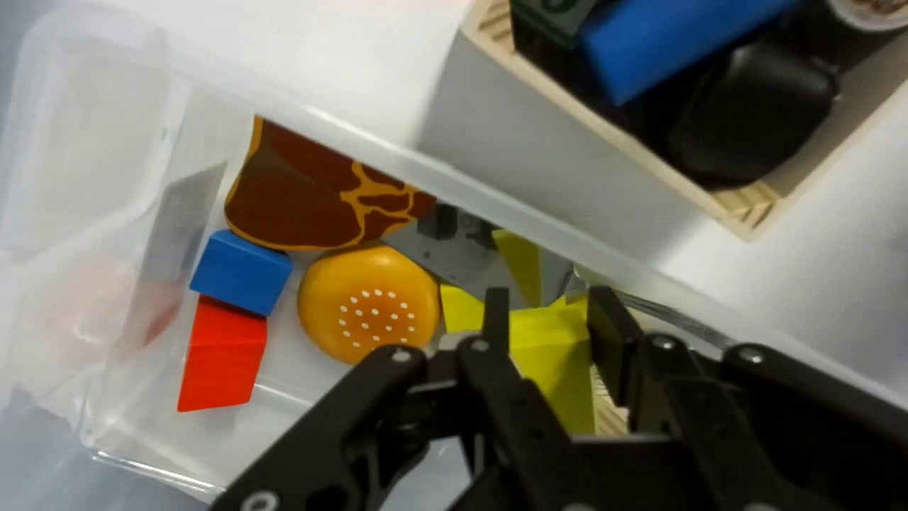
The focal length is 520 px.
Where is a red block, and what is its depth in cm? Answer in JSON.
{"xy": [224, 354], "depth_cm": 23.4}
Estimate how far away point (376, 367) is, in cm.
11.6
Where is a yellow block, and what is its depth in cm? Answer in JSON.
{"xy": [556, 354], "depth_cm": 16.2}
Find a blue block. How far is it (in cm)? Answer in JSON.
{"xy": [242, 274], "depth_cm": 23.0}
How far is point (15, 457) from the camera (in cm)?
30.4
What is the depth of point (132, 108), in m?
0.23
